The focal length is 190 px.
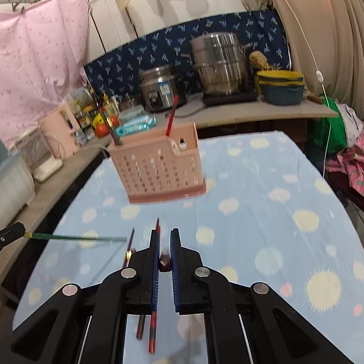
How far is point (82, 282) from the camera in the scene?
283 mm

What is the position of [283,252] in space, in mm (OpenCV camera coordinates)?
(165, 109, 255)

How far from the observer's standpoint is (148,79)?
928 millimetres

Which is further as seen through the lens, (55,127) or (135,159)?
(55,127)

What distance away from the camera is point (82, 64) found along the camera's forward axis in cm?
110.3

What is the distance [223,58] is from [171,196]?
727mm

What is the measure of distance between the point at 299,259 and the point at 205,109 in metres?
0.80

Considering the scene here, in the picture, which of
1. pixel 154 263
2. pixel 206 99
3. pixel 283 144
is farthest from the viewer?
pixel 206 99

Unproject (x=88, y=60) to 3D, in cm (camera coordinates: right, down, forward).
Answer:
(-72.2, -99.4, 115.9)

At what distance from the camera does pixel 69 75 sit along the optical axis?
100.2 centimetres

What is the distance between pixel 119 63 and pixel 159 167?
1.16m

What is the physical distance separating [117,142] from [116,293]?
0.39 m

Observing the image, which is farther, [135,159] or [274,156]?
[274,156]

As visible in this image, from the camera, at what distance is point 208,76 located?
2.687 feet

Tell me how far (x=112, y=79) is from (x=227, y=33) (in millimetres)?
906

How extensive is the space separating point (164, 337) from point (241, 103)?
94.2cm

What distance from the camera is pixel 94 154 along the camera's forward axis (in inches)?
28.01

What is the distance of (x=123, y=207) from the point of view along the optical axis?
1.425 ft

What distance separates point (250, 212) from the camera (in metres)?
0.34

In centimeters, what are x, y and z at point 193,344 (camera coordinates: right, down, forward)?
(2.0, 21.0, 17.7)

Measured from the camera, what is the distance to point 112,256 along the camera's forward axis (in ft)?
1.07

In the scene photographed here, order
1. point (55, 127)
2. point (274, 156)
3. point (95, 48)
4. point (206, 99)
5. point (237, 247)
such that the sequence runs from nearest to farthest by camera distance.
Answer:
1. point (237, 247)
2. point (274, 156)
3. point (55, 127)
4. point (206, 99)
5. point (95, 48)

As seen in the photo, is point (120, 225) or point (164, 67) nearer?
point (120, 225)
